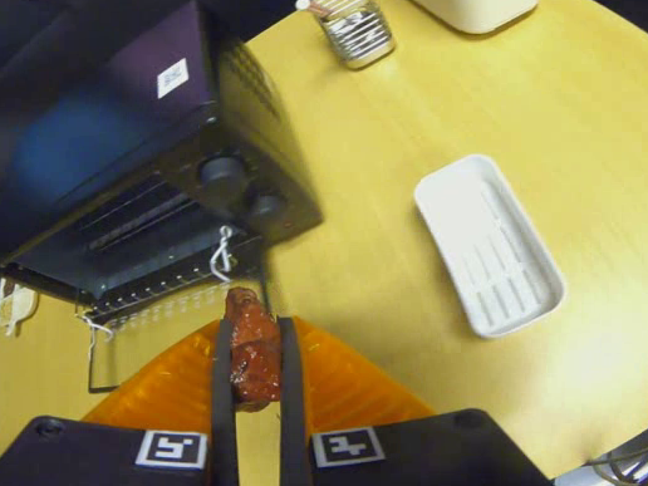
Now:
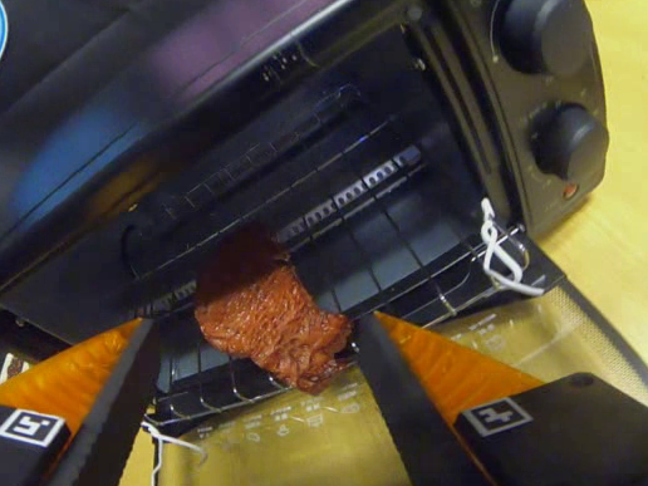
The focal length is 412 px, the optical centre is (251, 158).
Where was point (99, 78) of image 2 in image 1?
[53, 61]
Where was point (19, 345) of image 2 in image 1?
[15, 277]
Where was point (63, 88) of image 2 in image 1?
[25, 70]
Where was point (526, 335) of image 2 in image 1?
[259, 289]
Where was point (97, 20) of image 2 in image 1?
[46, 14]
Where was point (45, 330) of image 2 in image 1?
[31, 269]
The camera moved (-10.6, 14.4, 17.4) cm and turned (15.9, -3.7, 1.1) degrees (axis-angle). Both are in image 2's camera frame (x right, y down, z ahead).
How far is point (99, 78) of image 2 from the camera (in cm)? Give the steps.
Match in image 1: (53, 61)
Lens distortion: too large to triangulate
Depth ≈ 61.1 cm
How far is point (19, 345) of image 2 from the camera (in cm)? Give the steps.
Match in image 1: (15, 277)
Lens distortion: too large to triangulate
Depth ≈ 16.5 cm
